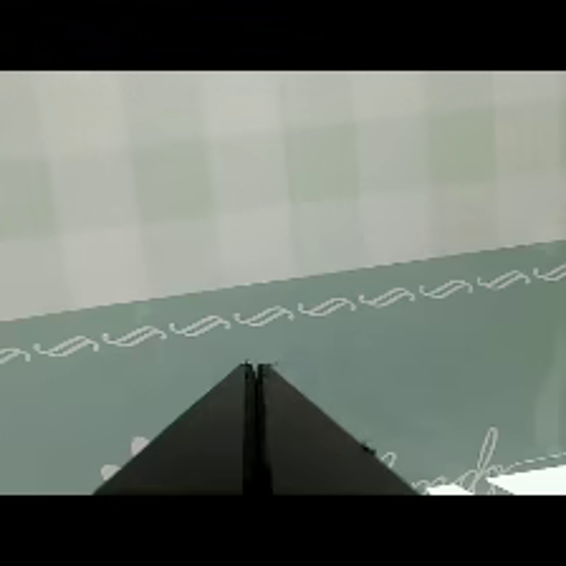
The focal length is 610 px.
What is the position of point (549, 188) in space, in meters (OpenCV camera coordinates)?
(0.161, -0.059, 0.341)

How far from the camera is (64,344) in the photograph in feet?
1.035

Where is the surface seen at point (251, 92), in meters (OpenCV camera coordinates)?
(-0.006, -0.101, 0.306)

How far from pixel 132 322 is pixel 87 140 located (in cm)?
9.5

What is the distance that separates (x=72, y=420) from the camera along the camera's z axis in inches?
12.72

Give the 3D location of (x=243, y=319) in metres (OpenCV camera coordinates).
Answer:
(-0.011, 0.014, 0.328)

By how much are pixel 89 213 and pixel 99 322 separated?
5.6cm

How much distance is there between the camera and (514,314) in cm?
35.2

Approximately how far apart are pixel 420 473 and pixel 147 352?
0.580ft

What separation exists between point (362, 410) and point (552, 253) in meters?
0.142

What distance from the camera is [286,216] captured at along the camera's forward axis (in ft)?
1.053

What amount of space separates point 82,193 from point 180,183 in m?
0.049

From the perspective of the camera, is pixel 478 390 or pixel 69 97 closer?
pixel 69 97

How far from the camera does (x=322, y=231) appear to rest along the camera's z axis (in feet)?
1.069

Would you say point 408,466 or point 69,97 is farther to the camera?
point 408,466

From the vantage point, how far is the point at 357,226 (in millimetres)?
328

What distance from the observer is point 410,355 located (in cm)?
34.7

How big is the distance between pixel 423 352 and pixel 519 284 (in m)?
0.068

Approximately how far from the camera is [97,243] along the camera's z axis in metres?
0.308

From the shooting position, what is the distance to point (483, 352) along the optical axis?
1.160 feet
